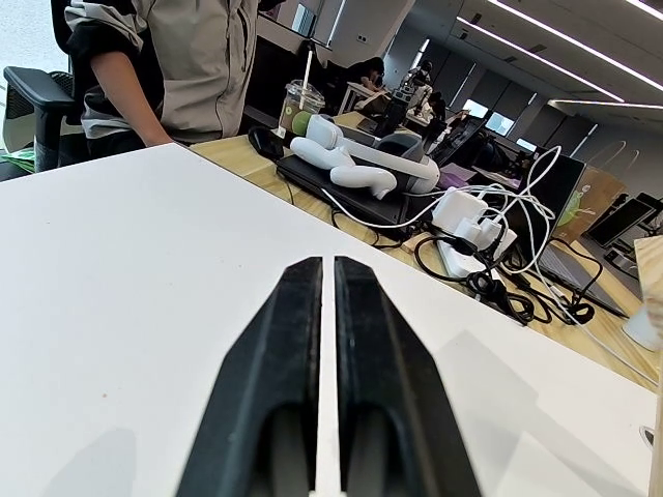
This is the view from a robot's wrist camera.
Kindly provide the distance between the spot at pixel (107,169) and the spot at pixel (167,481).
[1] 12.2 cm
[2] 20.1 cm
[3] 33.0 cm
[3]
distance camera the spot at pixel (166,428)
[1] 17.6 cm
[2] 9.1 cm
[1]
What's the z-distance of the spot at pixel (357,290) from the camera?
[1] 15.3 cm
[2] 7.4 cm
[2]
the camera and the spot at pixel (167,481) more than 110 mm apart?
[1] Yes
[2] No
[1]
